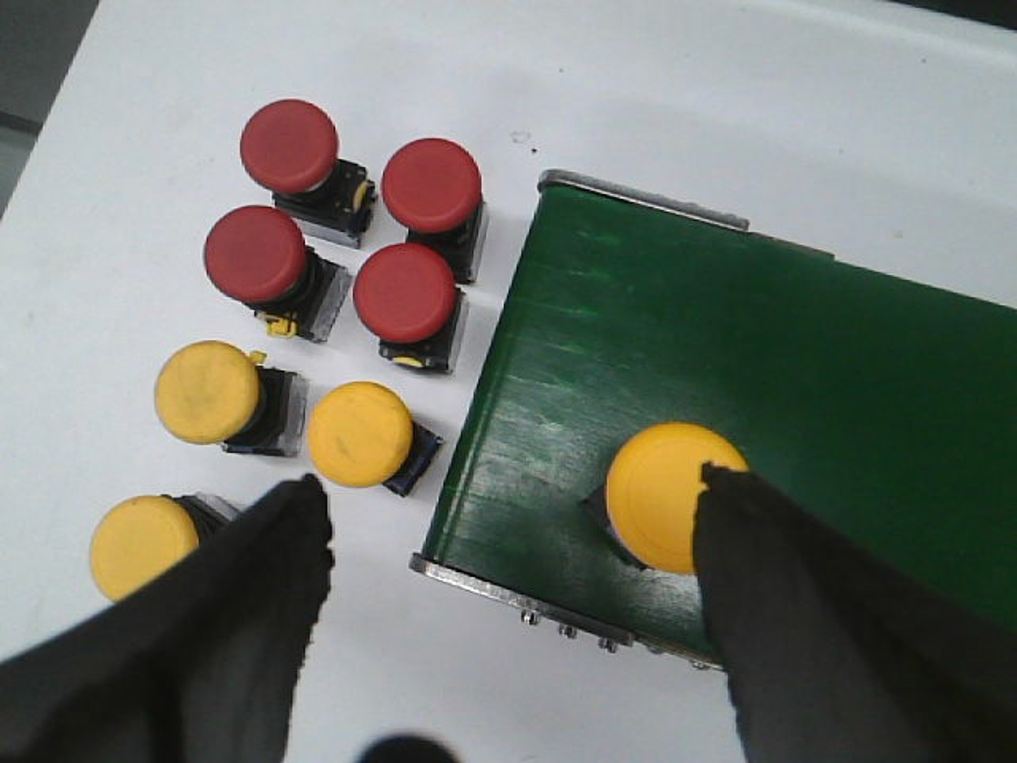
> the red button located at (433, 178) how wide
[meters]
Approximately 0.038 meters
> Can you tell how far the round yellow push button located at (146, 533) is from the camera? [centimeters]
Approximately 27.6 centimeters
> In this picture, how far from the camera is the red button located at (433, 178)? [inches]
Approximately 11.7 inches
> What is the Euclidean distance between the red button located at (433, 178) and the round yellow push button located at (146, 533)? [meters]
Approximately 0.164 meters
